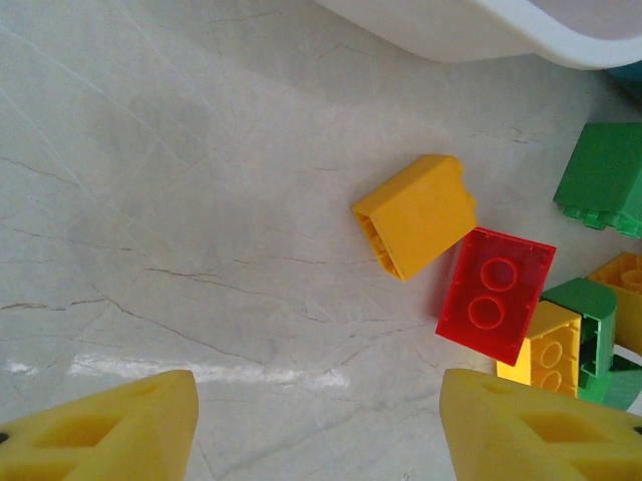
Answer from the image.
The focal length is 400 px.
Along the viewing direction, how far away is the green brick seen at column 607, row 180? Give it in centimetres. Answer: 16.5 cm
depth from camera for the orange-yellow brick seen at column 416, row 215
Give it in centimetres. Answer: 14.0 cm
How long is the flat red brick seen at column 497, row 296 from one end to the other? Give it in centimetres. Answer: 4.7 cm
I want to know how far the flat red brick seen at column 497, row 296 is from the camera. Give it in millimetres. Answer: 153 mm
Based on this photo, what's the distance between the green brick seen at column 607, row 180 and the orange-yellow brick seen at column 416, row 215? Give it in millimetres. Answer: 92 mm
